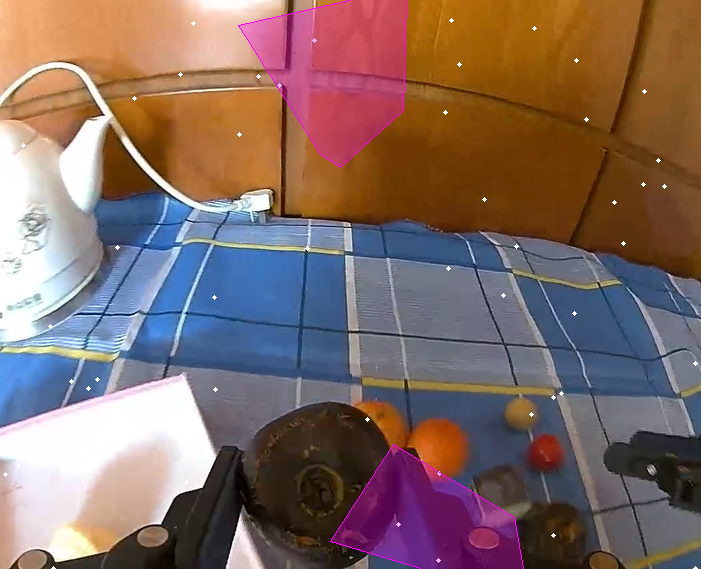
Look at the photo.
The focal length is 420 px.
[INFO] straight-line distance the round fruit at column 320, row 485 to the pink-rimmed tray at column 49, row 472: 21.5 cm
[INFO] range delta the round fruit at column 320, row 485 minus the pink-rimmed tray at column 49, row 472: -9.6 cm
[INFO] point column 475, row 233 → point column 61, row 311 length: 45.4 cm
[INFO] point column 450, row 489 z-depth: 23.4 cm
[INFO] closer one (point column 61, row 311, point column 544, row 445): Point column 544, row 445
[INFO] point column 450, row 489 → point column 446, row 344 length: 12.8 cm
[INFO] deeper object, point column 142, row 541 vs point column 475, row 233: Point column 475, row 233
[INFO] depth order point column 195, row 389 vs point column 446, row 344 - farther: Point column 446, row 344
